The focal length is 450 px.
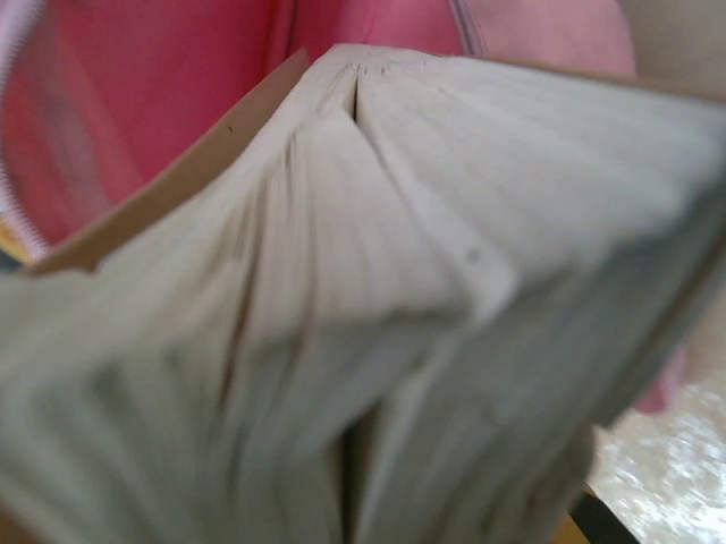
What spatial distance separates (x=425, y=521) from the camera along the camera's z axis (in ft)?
0.194

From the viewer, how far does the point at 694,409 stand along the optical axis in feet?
0.607

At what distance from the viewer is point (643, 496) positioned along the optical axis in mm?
204

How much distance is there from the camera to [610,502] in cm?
21.7

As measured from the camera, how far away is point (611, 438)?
0.215 m

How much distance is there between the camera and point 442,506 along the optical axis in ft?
0.193

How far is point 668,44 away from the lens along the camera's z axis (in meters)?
0.186

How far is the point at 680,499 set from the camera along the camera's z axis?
19.2 cm

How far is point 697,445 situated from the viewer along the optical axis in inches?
7.28
